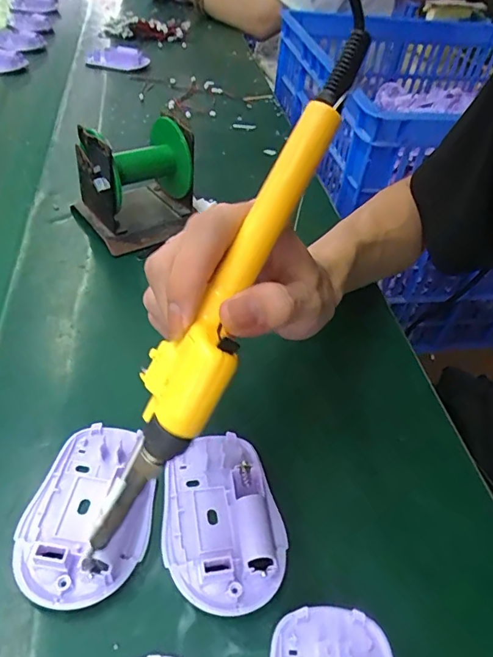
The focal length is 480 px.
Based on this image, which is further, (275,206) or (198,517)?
(198,517)

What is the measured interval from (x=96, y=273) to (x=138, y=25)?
63.8 cm

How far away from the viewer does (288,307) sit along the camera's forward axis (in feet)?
0.67

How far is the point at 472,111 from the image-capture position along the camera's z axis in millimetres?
358

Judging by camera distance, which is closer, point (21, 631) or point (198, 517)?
point (21, 631)

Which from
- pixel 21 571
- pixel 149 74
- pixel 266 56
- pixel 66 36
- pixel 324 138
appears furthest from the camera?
pixel 266 56

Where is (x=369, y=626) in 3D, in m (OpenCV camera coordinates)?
(0.057, 0.138, 0.224)

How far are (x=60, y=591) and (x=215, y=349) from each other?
0.14 metres

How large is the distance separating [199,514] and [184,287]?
5.27 inches

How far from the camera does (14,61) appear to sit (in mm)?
688

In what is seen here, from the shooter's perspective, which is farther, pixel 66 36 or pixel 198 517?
pixel 66 36

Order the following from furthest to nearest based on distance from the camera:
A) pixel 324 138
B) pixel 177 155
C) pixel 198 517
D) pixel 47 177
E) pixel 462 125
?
pixel 47 177 → pixel 177 155 → pixel 462 125 → pixel 198 517 → pixel 324 138

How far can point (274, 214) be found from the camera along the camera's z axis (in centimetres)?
20.3

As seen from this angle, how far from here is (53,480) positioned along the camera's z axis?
26.0 cm

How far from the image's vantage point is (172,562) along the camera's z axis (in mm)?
239

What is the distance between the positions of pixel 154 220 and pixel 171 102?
298 millimetres

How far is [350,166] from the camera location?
59.3 cm

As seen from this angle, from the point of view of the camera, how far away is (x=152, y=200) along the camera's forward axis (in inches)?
18.16

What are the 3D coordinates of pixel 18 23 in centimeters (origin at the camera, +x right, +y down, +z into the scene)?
(-37.4, -50.1, 79.4)

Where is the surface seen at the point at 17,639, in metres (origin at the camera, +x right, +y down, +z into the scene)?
(-0.100, 0.136, 0.211)

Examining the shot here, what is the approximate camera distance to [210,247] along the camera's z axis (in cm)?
19.6

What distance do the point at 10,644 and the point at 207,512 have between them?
10.4 centimetres

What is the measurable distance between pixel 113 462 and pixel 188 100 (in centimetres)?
55.0
